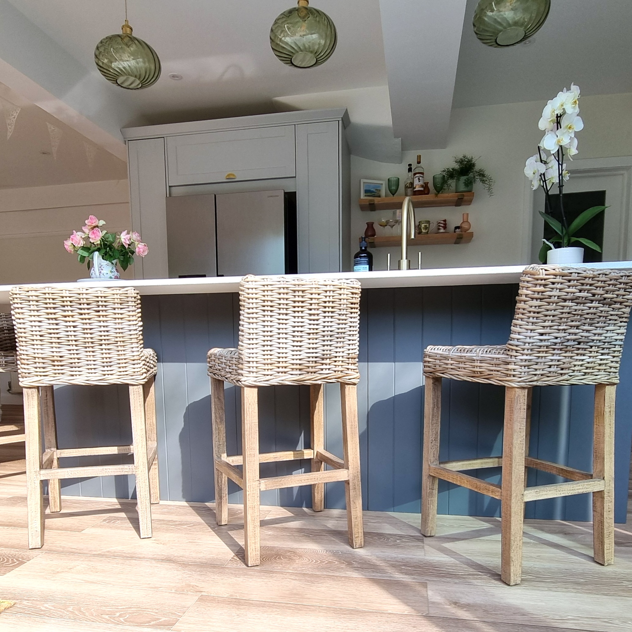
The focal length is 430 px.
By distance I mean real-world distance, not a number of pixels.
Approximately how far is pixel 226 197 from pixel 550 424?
2.62 m

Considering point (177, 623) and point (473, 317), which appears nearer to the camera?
point (177, 623)

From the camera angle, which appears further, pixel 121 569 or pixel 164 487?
pixel 164 487

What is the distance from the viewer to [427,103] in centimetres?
278

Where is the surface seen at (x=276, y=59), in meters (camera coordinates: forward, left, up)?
(2.81, 0.26, 1.70)

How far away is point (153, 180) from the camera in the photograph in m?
3.41

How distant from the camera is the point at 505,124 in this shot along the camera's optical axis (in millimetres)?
3523

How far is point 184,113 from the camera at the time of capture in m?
3.54

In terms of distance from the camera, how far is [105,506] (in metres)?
1.74

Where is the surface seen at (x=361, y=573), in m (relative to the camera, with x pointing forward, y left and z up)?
(1.22, -0.13, -0.74)

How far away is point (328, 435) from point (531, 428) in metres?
0.75

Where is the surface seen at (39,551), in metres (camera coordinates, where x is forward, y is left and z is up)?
(1.39, 0.90, -0.77)

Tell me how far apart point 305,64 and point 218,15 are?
3.59ft

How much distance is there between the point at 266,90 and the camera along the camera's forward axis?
10.5 feet

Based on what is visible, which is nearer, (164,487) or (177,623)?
(177,623)

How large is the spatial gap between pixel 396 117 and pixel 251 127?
1083 mm

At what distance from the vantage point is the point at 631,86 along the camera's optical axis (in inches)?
128

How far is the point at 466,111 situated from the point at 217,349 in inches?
127

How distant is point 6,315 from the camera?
2053 millimetres

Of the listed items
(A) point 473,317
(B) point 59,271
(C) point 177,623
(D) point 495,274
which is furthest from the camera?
(B) point 59,271

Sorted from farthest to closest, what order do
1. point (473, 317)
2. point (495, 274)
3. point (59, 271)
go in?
1. point (59, 271)
2. point (473, 317)
3. point (495, 274)

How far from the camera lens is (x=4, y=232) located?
5820mm

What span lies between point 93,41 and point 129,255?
6.04ft
